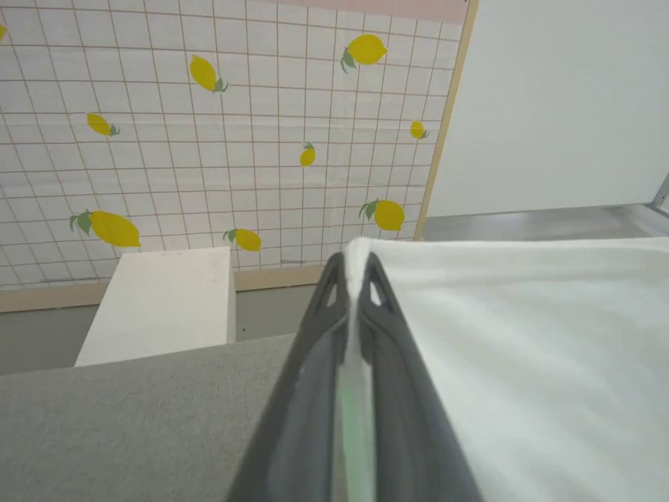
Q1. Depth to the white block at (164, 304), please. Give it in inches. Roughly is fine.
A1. Maybe 25 in.

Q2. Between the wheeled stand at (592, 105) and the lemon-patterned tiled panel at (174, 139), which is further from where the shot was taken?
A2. The wheeled stand, by depth.

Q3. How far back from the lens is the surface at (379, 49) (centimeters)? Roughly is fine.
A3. Maybe 61 cm.

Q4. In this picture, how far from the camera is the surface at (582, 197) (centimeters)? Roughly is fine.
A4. It's roughly 123 cm from the lens.

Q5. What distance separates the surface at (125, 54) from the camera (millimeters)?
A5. The camera is 531 mm from the surface at (125, 54).

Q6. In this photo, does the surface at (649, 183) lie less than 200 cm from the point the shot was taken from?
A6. yep

